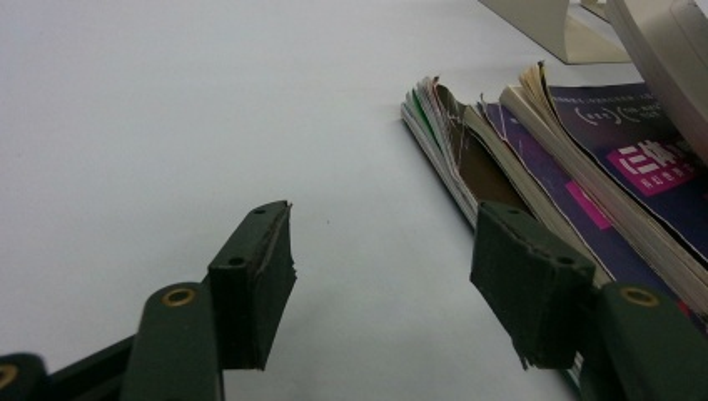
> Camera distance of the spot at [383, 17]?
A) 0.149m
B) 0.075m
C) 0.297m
C
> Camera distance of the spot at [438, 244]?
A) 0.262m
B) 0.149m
B
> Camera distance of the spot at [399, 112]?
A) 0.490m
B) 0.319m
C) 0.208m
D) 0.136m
C
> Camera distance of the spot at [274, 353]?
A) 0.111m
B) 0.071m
A
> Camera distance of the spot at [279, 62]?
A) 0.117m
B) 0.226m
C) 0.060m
B
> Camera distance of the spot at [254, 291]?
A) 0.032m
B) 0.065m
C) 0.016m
B
